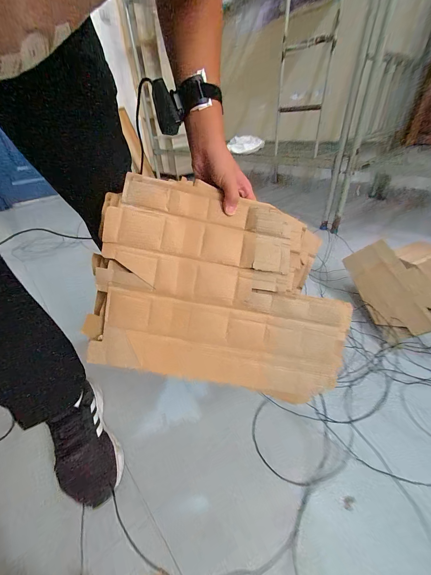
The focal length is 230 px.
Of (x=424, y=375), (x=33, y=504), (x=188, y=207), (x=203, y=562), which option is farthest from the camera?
(x=424, y=375)

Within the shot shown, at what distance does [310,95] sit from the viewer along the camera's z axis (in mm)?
1789

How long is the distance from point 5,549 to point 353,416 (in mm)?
768

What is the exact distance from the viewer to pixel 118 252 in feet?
1.124

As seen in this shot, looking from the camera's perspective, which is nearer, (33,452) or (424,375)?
(33,452)

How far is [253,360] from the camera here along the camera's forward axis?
36.9cm

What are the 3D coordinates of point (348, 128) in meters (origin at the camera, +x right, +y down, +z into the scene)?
(0.653, -0.778, 1.122)

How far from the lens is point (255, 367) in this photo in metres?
0.370

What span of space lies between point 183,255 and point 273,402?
47.9cm

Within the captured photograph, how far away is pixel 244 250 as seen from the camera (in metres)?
0.364

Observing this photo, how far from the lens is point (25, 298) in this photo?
421 mm

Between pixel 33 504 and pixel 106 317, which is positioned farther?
pixel 33 504

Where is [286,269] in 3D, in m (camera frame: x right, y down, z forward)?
(0.113, -0.029, 0.364)

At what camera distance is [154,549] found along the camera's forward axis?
414mm

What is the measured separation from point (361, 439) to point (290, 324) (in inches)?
14.00

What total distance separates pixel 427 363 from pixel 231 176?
78.1 centimetres

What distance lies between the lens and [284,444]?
21.14 inches

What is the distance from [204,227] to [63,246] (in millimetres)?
1102

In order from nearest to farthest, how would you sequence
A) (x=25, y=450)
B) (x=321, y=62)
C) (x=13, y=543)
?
(x=13, y=543), (x=25, y=450), (x=321, y=62)

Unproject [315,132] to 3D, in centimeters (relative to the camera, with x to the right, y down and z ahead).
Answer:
(61.4, -94.6, 139.8)

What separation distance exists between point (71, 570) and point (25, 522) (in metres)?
0.136

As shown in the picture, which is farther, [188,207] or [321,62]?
[321,62]

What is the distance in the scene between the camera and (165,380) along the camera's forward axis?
2.231ft
